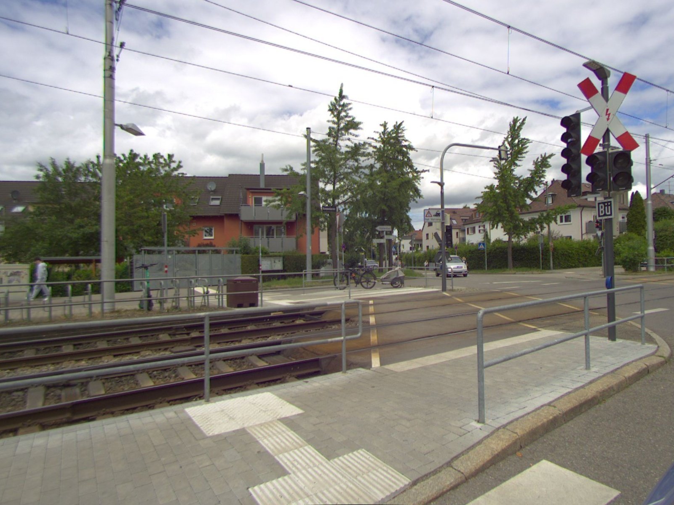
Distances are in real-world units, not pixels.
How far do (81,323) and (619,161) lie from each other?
10.9m

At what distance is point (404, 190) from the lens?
33.6 m

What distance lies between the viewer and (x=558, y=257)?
131 feet

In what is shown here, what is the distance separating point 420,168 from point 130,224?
2053 cm

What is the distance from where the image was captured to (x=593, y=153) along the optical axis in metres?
7.02

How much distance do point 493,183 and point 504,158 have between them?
459cm

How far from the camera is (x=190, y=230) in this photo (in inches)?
1265

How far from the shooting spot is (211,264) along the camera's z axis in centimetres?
2505

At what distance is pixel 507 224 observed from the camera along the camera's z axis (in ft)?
116

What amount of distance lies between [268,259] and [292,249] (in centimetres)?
462

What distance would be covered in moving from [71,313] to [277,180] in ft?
108

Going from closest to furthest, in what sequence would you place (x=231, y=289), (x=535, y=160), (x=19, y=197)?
(x=231, y=289) < (x=535, y=160) < (x=19, y=197)

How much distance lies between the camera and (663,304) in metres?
10.8

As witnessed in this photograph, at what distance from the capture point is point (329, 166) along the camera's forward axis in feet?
84.0

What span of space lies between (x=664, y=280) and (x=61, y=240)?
102 feet

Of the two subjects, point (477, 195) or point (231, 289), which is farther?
point (477, 195)

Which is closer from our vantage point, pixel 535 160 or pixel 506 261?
pixel 535 160

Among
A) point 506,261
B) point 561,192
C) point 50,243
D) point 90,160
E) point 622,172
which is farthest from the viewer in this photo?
point 561,192

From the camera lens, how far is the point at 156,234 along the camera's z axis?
2645 cm

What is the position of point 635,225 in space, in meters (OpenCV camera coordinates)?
(35.47, -3.09, 47.83)

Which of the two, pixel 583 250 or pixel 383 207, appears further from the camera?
pixel 583 250

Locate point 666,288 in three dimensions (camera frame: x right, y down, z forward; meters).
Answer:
(11.99, 1.27, 14.62)

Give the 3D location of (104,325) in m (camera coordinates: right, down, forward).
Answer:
(-5.14, 1.55, 9.56)
